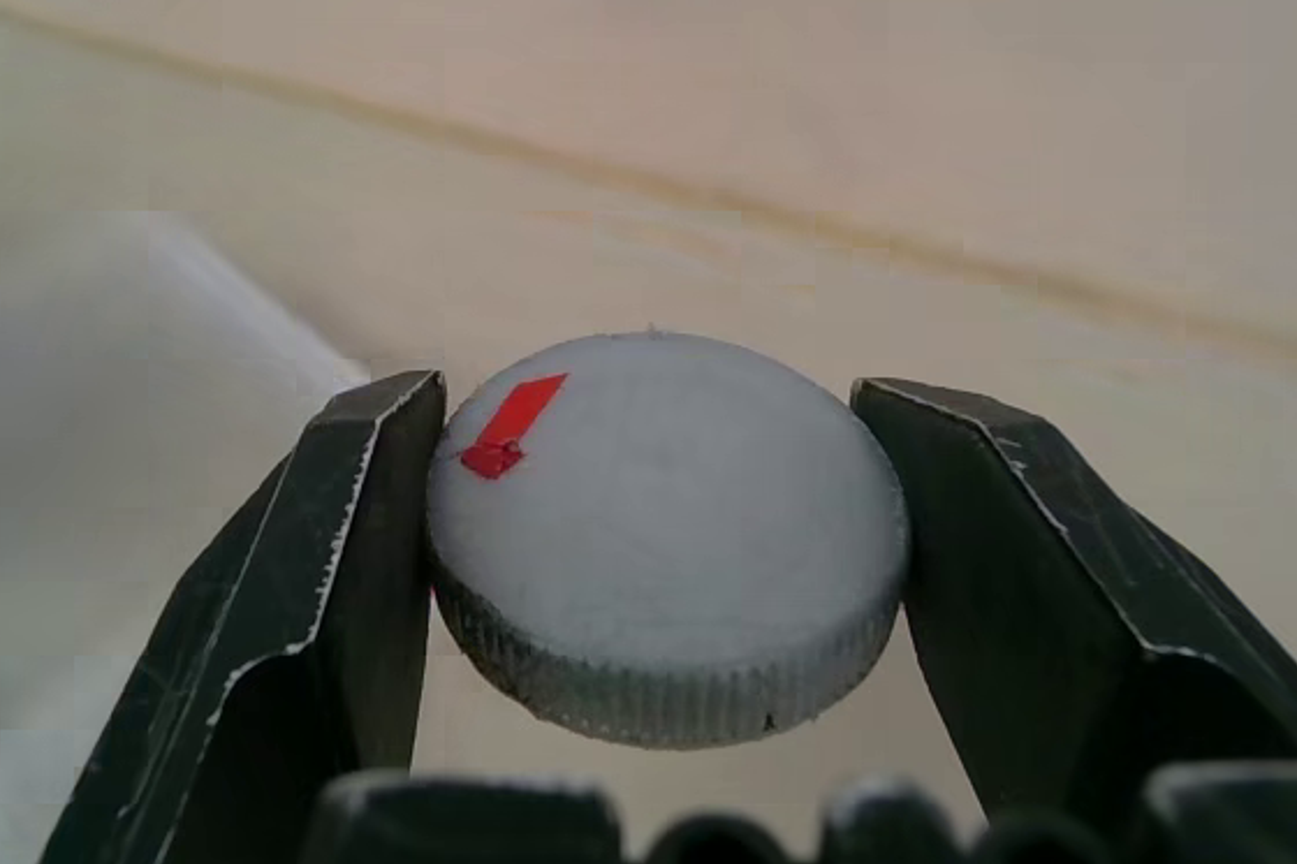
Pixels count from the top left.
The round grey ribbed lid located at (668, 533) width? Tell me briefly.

1.7 in

